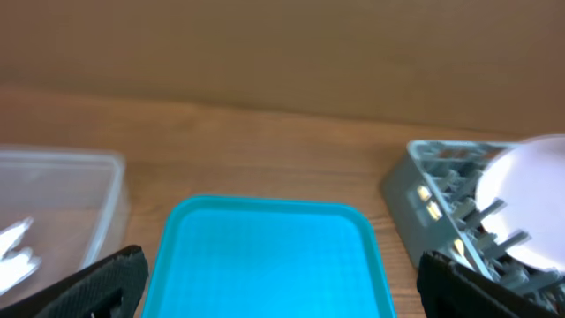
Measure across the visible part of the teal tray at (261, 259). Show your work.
Real size ≈ 30.2 cm
Edges: (158, 257), (380, 257)
Size in pixels = 380 − 158 = 222 px
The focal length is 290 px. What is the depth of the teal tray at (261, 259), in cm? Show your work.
Depth = focal length × real size / size in pixels = 290 × 30.2 / 222 = 39.5 cm
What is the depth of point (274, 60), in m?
0.542
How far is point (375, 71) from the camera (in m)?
0.571
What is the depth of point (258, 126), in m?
0.582
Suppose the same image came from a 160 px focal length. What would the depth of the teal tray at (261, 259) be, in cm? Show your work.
Depth = focal length × real size / size in pixels = 160 × 30.2 / 222 = 21.8 cm
